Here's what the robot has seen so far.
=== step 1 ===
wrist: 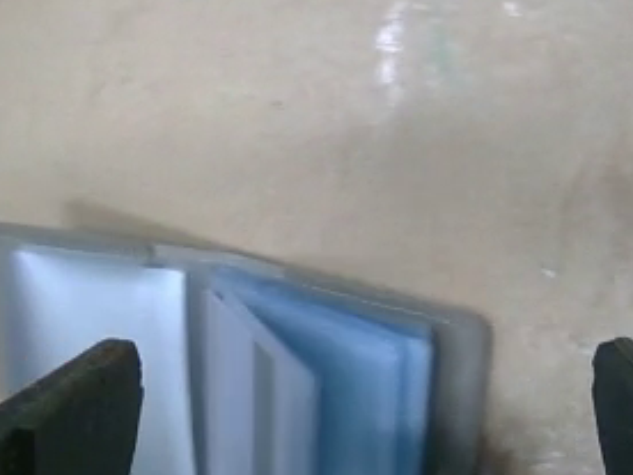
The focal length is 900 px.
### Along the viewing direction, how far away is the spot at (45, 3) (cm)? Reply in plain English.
The spot at (45, 3) sits about 26.7 centimetres away.

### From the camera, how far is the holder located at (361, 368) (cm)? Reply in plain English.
Approximately 22.1 centimetres.

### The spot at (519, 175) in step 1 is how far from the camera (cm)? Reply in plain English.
The depth is 19.9 centimetres.

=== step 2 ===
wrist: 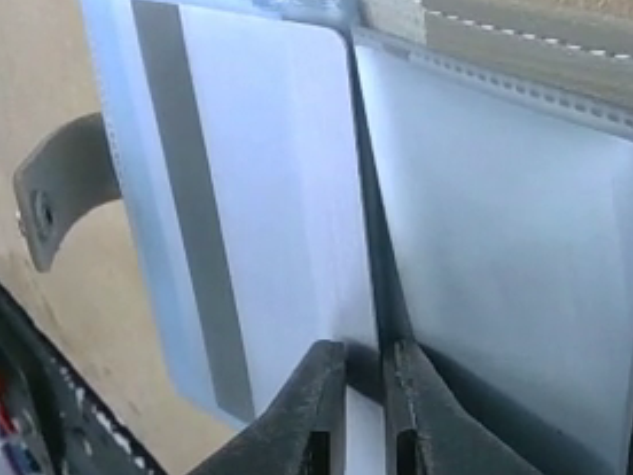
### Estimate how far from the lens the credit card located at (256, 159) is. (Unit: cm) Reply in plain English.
The depth is 14.7 centimetres.

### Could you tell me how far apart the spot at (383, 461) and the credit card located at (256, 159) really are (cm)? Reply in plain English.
Close to 5.4 centimetres.

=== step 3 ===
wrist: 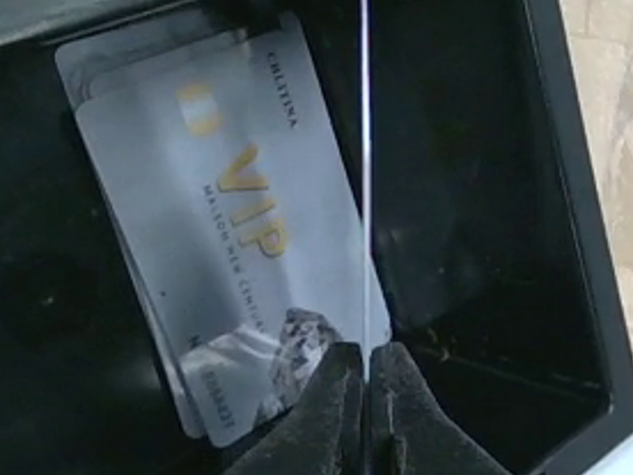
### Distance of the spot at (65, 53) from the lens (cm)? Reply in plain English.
It's roughly 18.8 centimetres from the lens.

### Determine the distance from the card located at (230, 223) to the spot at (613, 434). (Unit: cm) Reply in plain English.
About 9.6 centimetres, straight-line.

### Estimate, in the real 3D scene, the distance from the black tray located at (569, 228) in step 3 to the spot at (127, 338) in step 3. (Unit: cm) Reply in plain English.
Roughly 9.9 centimetres in a straight line.

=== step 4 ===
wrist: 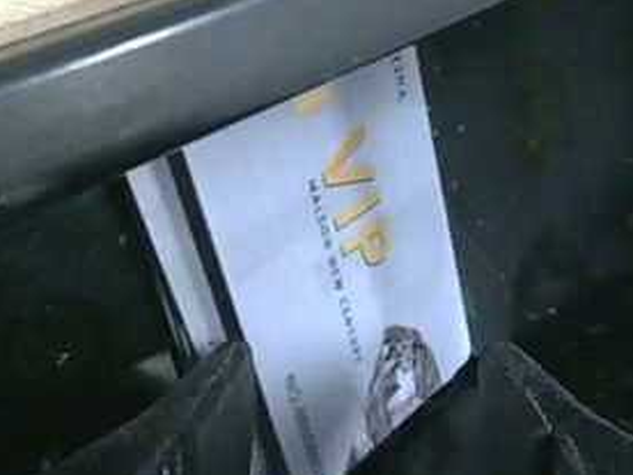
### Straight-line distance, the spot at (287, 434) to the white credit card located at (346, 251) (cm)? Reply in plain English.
Looks like 3.4 centimetres.

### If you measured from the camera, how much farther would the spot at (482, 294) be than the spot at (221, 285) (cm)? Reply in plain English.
Around 3.8 centimetres, I think.

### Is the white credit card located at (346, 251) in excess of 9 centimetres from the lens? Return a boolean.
True

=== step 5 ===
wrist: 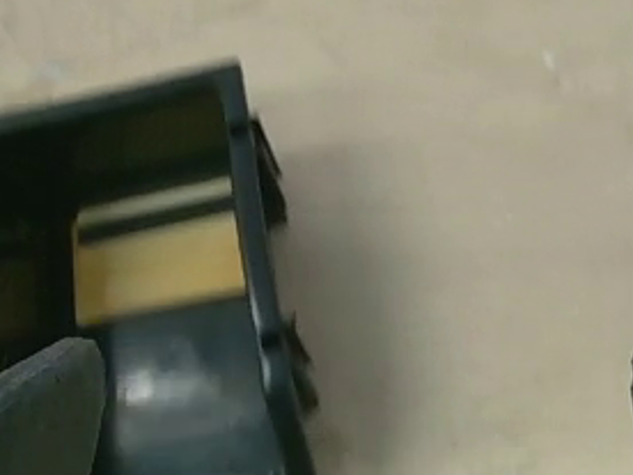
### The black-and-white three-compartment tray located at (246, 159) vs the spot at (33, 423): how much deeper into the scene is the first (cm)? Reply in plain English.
I'd say 23.0 centimetres.

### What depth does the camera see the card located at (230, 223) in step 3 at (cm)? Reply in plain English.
Somewhere near 20.9 centimetres.

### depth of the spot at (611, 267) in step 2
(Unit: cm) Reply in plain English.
9.8 centimetres from the camera.

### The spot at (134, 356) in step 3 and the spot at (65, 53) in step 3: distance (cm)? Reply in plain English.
It comes to 6.7 centimetres.

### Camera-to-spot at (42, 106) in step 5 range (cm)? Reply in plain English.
Somewhere near 38.6 centimetres.

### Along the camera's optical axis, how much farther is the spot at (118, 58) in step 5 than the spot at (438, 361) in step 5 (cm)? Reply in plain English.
The spot at (118, 58) in step 5 is farther by 10.4 centimetres.

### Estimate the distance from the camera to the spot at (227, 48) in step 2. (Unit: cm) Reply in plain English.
I'd estimate 14.0 centimetres.

